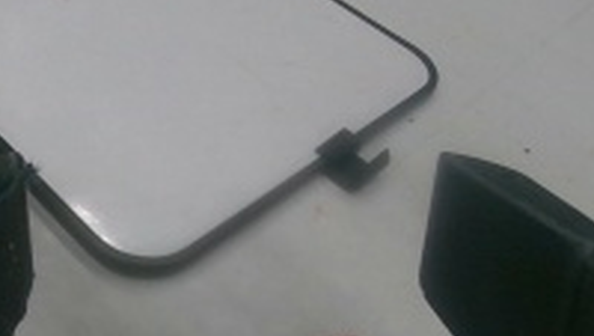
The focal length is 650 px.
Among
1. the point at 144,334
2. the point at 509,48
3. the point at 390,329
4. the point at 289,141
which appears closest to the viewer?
the point at 144,334

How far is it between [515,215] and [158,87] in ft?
0.485

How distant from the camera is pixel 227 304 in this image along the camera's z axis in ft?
0.551

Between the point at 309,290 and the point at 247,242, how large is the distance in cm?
2.2

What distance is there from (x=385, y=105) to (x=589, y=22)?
0.146m

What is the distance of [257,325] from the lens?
0.546 ft

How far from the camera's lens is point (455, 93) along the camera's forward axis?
26.2 cm

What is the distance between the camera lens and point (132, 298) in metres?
0.161

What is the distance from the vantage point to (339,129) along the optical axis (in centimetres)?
22.0

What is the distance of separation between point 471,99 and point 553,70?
2.10 inches

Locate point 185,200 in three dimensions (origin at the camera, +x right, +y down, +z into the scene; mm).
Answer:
(-32, 9, 182)

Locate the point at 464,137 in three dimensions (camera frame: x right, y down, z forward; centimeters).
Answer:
(5.8, -1.0, 24.4)

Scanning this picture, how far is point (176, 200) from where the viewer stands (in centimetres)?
18.1

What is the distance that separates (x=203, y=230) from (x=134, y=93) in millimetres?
58

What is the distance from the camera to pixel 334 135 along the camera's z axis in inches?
8.53

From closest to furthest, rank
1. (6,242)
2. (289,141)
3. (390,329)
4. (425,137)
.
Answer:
(6,242)
(390,329)
(289,141)
(425,137)

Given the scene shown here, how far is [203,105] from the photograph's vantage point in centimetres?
21.2

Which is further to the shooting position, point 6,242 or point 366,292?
point 366,292

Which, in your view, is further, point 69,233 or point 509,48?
point 509,48

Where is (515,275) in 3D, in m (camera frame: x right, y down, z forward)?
(0.027, 0.014, 0.088)

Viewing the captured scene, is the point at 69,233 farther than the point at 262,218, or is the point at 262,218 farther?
the point at 262,218

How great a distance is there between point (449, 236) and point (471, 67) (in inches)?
7.51

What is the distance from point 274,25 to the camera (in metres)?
0.255
